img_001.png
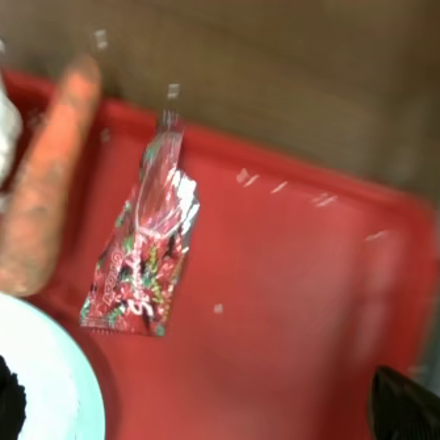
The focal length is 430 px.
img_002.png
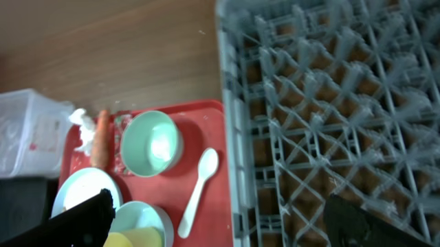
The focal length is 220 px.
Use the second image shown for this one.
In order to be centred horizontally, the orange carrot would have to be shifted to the right.
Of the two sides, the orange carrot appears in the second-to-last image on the left.
